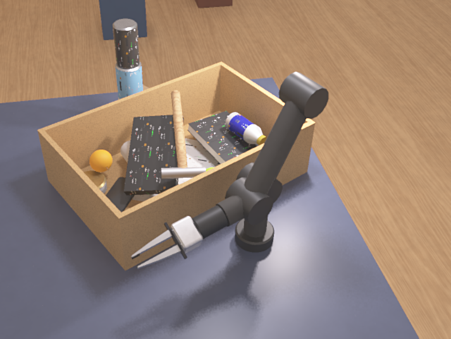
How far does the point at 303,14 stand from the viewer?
3977 millimetres

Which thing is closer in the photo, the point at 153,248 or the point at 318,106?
the point at 318,106

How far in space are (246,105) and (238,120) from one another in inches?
4.41

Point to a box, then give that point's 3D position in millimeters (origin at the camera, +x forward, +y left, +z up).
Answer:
(151, 155), at (1517, 195, 36)

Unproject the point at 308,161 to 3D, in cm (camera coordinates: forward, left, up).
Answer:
(161.8, -23.2, 2.3)

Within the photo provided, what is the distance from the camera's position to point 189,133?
176.3cm

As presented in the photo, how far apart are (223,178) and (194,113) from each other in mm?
446

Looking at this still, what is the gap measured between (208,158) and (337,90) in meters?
1.745

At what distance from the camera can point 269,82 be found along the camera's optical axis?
6.592 feet

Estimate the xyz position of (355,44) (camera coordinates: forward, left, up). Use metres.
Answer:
(3.657, -0.823, 0.788)

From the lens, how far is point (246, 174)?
1.305 meters

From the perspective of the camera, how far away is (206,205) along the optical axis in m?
1.418

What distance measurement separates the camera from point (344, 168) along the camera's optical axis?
270.2cm

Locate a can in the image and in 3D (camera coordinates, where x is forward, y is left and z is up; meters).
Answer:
[126,43], at (1.569, 0.269, 0.342)

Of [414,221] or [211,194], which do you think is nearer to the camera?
[211,194]

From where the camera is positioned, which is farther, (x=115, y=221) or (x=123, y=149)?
(x=123, y=149)

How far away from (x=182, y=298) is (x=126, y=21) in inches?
30.18

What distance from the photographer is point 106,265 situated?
135.5 cm

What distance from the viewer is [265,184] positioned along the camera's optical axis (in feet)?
4.104
